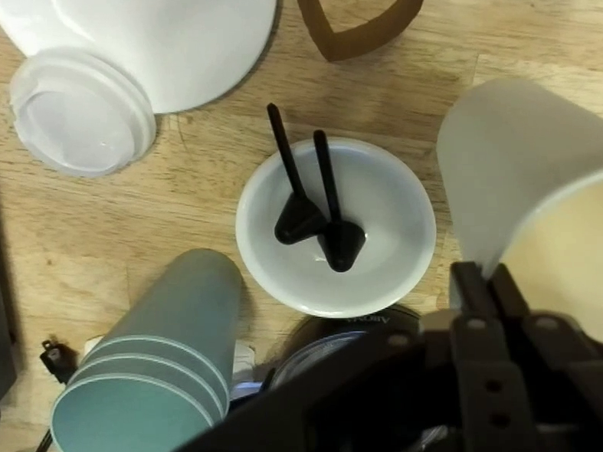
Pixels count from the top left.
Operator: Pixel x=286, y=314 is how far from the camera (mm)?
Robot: 479 mm.
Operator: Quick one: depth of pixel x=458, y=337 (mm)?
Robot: 119 mm.
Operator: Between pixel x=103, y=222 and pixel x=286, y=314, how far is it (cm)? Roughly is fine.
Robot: 16 cm.
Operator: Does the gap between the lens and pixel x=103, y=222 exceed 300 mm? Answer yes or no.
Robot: Yes.
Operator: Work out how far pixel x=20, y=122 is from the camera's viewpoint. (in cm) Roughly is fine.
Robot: 38 cm.
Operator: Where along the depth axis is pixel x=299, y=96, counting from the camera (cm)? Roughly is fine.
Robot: 39 cm.
